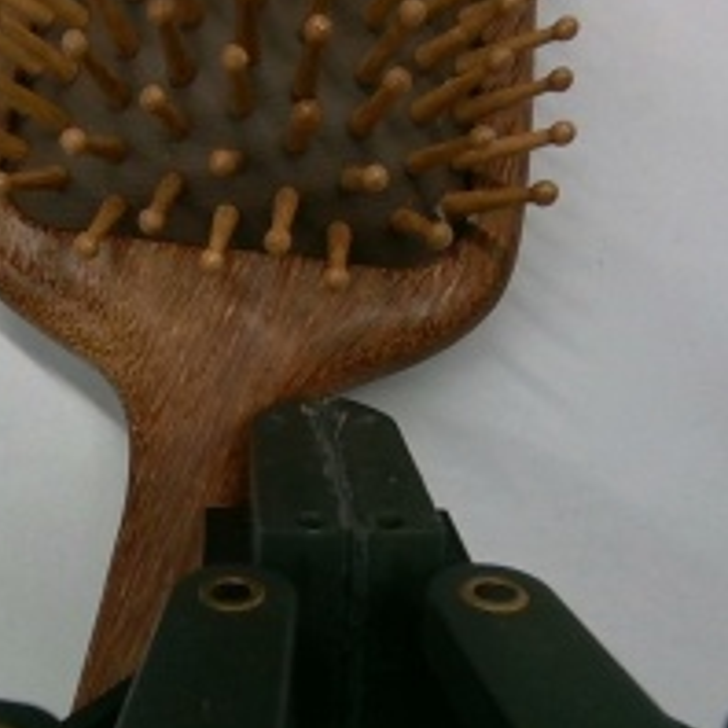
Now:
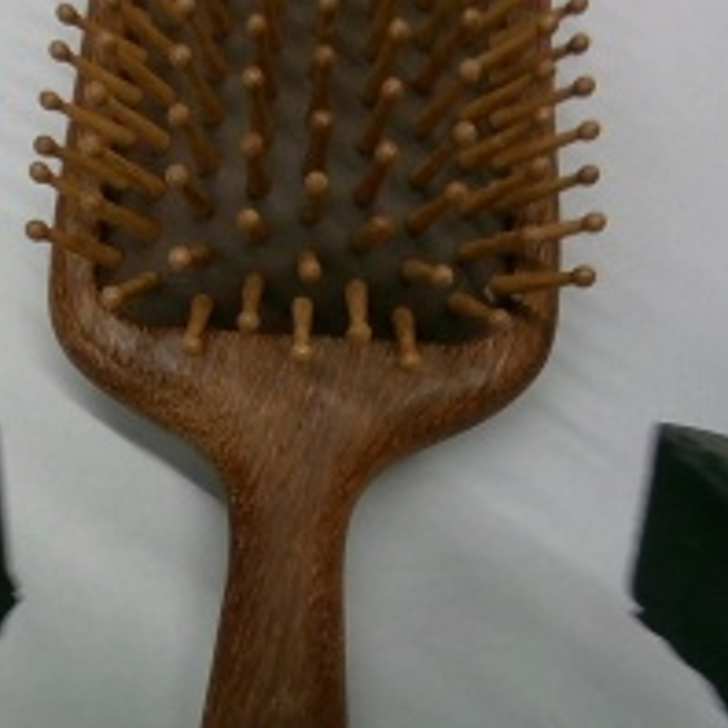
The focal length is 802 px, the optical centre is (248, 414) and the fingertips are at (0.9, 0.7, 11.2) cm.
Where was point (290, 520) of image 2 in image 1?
[194, 454]
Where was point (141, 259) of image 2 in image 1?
[47, 151]
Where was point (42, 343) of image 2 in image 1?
out of view
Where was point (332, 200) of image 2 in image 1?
[265, 93]
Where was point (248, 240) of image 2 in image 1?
[165, 134]
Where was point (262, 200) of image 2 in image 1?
[186, 89]
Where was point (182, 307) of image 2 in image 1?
[91, 209]
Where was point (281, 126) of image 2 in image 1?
[211, 5]
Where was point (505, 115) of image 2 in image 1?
[473, 10]
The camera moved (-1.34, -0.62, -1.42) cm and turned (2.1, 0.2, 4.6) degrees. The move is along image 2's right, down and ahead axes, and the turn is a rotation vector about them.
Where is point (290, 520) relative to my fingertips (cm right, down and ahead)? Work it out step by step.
Same point in image 1: (194, 454)
Lens distortion: small
With the camera's turn undone = (194, 454) rotated by (-2.1, -0.2, -4.6) degrees = (196, 488)
Parallax in x = 196 − 290 = -94 px
Pixels from centre = 196 − 248 = -52 px
Depth = (focal length × move right − pixels from centre × move ahead) / parallax = (802 × (-1.34) − (-52) × (-1.42)) / (-94) = (-1074.68 − 73.84) / (-94) = -1148.52 / (-94) = 12.2 cm
Right of the camera = (x − centre x) × depth / focal length = (290 − 248) × 12.2 / 802 = 0.6 cm
Down from the camera = (y − centre y) × depth / focal length = (520 − 414) × 12.2 / 802 = 1.6 cm
Offset = (right, down, depth) − fingertips = (0.6, 1.6, 12.2) − (0.9, 0.7, 11.2) = (-0.3, 0.9, 1.0) cm
Between the fingers? maybe
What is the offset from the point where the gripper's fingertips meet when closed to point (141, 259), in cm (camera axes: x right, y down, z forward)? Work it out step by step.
Same point in image 1: (47, 151)
Lens distortion: small
With the camera's turn undone = (47, 151) rotated by (-2.1, -0.2, -4.6) degrees = (27, 200)
Parallax in x = 27 − 141 = -114 px
Pixels from centre = 27 − 248 = -221 px
Depth = (focal length × move right − pixels from centre × move ahead) / parallax = (802 × (-1.34) − (-221) × (-1.42)) / (-114) = (-1074.68 − 313.82) / (-114) = -1388.5 / (-114) = 12.2 cm
Right of the camera = (x − centre x) × depth / focal length = (141 − 248) × 12.2 / 802 = -1.6 cm
Down from the camera = (y − centre y) × depth / focal length = (259 − 414) × 12.2 / 802 = -2.4 cm
Offset = (right, down, depth) − fingertips = (-1.6, -2.4, 12.2) − (0.9, 0.7, 11.2) = (-2.5, -3.1, 1.0) cm
Between the fingers? no
